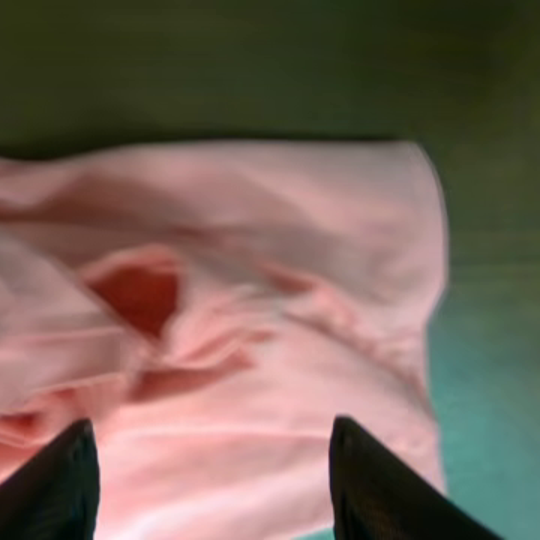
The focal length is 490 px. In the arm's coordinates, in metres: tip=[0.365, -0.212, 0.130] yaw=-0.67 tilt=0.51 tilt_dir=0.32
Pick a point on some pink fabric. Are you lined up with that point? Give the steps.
Pink fabric: pixel (177, 291)
Spot straight below the gripper: (143, 353)
Gap right in the image ≈ 0.013 m
Gap up in the image ≈ 0.022 m
Image right, in the arm's axes = (cos(yaw), sin(yaw)) = (cos(-0.67), sin(-0.67)) = (0.784, -0.621)
Image up, in the arm's axes = (-sin(yaw), cos(yaw)) = (0.621, 0.784)
Move = gap right · image right + gap up · image up = 0.013 · (0.784, -0.621) + 0.022 · (0.621, 0.784) = (0.024, 0.009) m
Target = tip + move = (0.365, -0.212) + (0.024, 0.009) = (0.389, -0.203) m
Distance to move = √(0.024² + 0.009²) = 0.026 m
Lined up (within 0.02 m)? 0.026 ≥ 0.02, so no
